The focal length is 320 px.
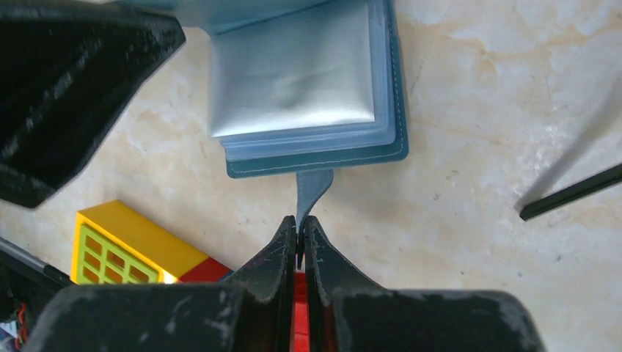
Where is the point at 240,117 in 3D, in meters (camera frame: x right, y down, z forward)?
(-0.032, -0.027, 0.144)

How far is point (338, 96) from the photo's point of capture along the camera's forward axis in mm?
141

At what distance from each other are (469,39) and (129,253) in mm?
238

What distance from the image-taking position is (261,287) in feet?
0.231

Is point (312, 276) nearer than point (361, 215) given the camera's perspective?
Yes

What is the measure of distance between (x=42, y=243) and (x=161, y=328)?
383 mm

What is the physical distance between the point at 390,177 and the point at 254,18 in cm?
10.4

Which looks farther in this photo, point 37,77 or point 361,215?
point 361,215

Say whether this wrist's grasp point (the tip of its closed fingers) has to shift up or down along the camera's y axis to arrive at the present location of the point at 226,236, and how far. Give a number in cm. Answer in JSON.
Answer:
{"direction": "down", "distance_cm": 2.0}

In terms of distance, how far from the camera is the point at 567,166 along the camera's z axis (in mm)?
139

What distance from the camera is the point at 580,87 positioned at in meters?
0.131

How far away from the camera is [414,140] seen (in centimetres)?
16.0

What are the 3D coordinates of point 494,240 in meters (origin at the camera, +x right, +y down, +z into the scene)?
(0.091, 0.031, 0.157)

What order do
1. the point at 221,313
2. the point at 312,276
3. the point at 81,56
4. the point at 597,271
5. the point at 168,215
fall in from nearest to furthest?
the point at 221,313
the point at 312,276
the point at 81,56
the point at 597,271
the point at 168,215

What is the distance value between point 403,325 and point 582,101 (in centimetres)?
15.3

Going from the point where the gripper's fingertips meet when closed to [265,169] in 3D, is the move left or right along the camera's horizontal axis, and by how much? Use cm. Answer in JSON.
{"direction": "left", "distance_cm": 1.8}

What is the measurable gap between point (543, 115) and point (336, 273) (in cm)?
12.3

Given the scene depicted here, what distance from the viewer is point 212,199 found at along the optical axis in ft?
0.716

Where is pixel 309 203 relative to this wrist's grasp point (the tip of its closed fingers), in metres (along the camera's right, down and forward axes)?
(0.003, -0.006, 0.034)

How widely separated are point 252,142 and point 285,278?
0.276 ft

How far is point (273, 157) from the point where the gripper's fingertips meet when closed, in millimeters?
34

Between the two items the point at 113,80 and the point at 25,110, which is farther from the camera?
the point at 113,80

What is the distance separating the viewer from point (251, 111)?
0.470 feet

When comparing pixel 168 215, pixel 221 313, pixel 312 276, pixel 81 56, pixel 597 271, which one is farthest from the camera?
pixel 168 215

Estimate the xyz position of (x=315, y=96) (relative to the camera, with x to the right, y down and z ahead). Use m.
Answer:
(0.002, -0.037, 0.142)

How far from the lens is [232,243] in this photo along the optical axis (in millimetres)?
220

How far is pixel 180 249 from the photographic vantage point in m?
0.228
